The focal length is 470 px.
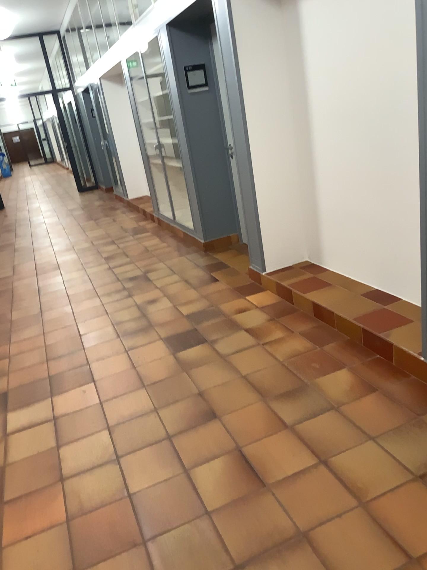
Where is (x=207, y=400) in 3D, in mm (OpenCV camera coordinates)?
(-29, 629, 2441)

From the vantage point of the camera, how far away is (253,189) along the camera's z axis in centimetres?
355

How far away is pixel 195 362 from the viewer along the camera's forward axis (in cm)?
282

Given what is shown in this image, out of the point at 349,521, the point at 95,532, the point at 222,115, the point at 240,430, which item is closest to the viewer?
the point at 349,521

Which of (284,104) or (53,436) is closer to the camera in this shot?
(53,436)

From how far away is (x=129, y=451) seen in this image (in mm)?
2168

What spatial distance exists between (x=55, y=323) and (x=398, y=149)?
2.82m

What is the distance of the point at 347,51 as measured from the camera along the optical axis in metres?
2.72

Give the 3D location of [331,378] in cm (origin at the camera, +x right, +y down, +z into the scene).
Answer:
(61, 51, 243)

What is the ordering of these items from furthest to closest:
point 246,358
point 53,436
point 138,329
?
point 138,329, point 246,358, point 53,436

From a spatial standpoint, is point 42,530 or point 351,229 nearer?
point 42,530

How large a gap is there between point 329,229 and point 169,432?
194 cm

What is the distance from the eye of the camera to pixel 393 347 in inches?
94.6

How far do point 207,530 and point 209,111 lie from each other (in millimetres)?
3904

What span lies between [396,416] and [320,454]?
401mm

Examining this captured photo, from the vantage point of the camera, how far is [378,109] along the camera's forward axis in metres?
2.62

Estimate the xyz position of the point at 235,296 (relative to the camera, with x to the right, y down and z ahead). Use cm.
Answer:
(18, 13, 366)

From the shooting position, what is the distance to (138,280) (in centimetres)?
444

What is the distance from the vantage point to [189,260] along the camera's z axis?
4.74 metres

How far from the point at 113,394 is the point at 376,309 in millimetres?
1599

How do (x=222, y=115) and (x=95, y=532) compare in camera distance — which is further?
(x=222, y=115)

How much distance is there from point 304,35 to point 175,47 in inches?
69.0

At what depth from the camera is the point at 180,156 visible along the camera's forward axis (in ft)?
15.6
